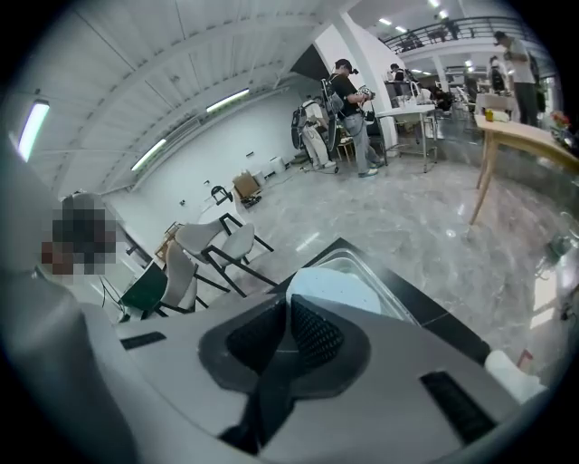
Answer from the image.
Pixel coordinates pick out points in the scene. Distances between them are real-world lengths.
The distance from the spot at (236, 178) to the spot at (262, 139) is six feet.
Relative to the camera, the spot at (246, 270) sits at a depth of three feet.
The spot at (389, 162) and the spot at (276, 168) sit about eleven feet from each other.
